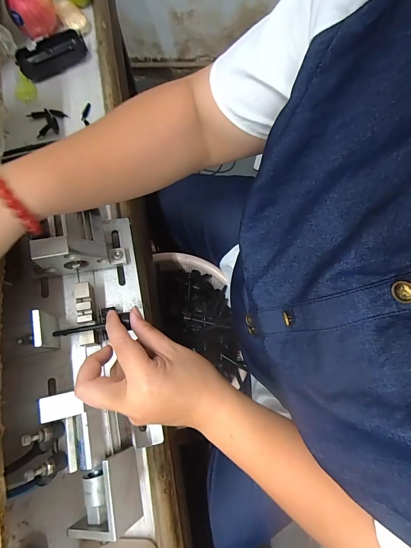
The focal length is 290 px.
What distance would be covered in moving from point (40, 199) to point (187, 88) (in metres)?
0.17

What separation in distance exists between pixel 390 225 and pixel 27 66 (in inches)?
22.98

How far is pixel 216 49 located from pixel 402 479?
4.756ft

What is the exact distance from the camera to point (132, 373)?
0.794 feet

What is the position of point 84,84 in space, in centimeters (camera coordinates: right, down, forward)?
(-19.9, -31.1, 47.7)

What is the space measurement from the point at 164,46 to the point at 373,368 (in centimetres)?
141.3

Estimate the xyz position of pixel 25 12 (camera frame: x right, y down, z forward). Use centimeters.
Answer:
(-28.4, -41.2, 45.8)

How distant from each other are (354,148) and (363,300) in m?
0.10

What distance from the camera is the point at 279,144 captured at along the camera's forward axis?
0.21 m

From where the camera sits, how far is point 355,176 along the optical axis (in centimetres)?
18.8

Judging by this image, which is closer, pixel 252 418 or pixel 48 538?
pixel 252 418

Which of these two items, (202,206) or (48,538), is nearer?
(48,538)

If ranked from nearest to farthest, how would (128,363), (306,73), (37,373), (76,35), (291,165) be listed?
1. (306,73)
2. (291,165)
3. (128,363)
4. (37,373)
5. (76,35)

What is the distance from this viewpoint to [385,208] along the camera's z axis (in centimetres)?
17.4

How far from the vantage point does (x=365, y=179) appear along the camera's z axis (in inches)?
7.19

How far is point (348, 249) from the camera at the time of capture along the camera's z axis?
19.3cm

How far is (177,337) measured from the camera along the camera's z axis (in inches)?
19.61

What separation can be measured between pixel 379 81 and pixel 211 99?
0.14 metres

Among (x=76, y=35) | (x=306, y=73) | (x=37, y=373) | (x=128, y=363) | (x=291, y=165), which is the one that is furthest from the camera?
(x=76, y=35)

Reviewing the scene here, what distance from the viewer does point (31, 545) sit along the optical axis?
319 mm

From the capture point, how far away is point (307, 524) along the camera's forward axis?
26.7cm

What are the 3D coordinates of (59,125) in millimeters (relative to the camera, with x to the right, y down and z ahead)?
(-233, -237, 464)

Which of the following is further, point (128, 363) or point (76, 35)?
point (76, 35)
